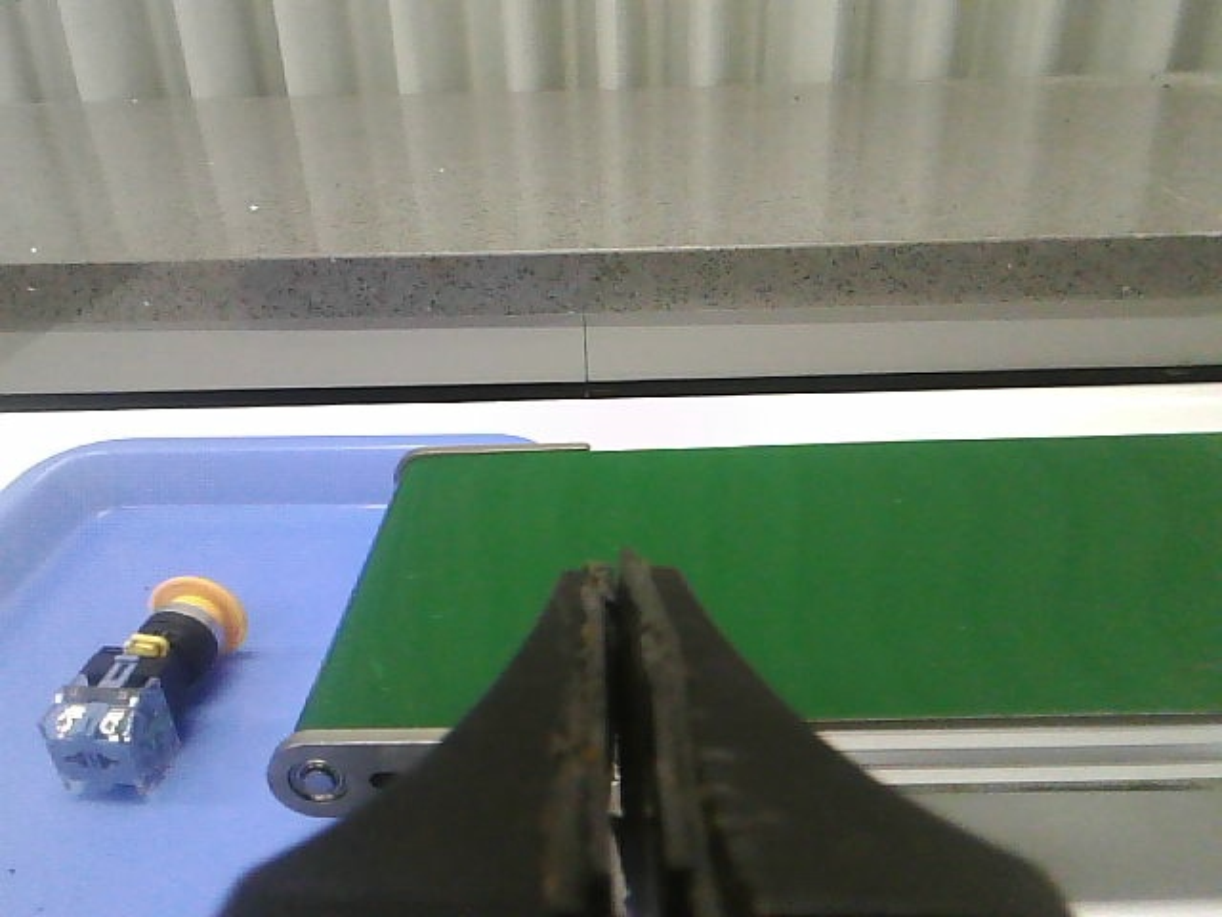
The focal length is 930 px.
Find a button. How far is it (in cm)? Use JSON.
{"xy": [144, 669], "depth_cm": 32.5}
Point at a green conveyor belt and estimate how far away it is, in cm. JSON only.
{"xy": [802, 574], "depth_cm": 30.6}
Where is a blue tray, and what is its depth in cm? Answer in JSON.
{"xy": [228, 535], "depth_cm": 45.5}
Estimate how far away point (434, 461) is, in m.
0.38
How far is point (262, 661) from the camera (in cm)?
37.7
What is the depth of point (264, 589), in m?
0.42
